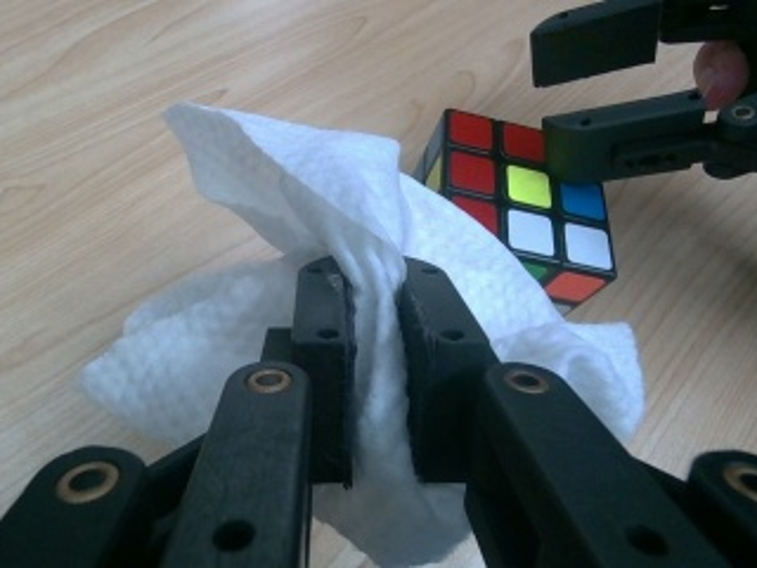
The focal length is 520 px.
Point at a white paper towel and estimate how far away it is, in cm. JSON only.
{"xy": [306, 181], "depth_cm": 10.1}
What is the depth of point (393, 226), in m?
0.100
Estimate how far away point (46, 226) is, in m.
0.194
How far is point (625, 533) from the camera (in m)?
0.046
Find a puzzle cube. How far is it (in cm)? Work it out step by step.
Position in the image: (542, 214)
Edges: (443, 122), (614, 279)
Apparent size = √((614 − 443)² + (279 − 122)²) = 232 px
Physical size ≈ 7.6 cm
Depth = focal length × physical size / apparent size = 520 × 7.6 / 232 = 17.0 cm
